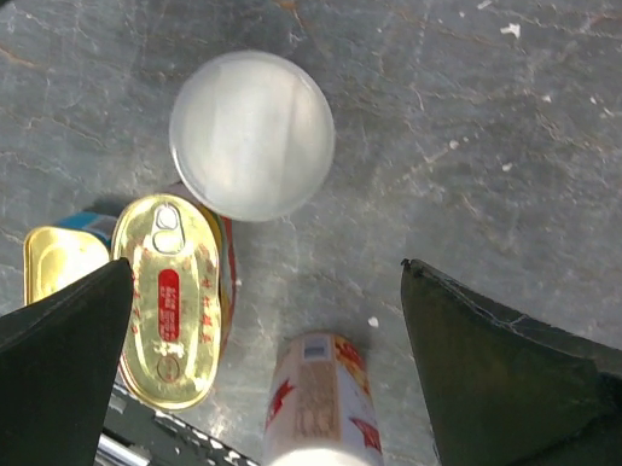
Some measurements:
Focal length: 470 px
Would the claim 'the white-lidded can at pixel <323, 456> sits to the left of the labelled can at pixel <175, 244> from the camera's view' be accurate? no
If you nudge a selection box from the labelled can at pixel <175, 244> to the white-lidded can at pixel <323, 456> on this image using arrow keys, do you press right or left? right
